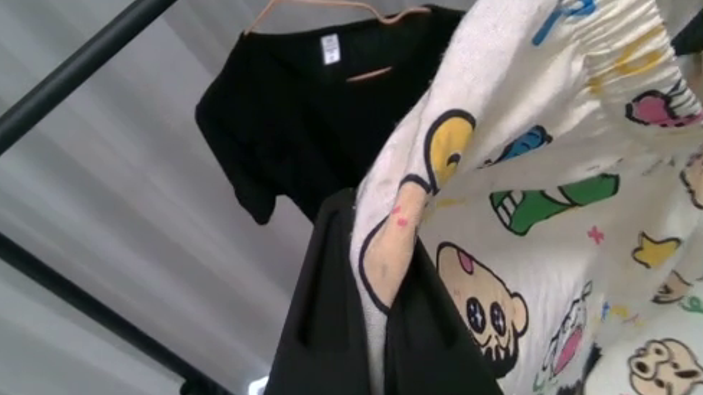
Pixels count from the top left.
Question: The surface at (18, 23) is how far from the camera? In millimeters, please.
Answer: About 846 millimeters from the camera.

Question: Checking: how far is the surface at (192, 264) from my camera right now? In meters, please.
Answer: The camera is 1.235 meters from the surface at (192, 264).

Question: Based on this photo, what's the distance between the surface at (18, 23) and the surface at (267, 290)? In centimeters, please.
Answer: Just about 90.2 centimeters.

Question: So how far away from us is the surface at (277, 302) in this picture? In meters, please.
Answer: Around 1.428 meters.

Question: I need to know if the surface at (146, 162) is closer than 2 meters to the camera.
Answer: yes

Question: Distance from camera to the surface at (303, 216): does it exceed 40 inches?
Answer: yes

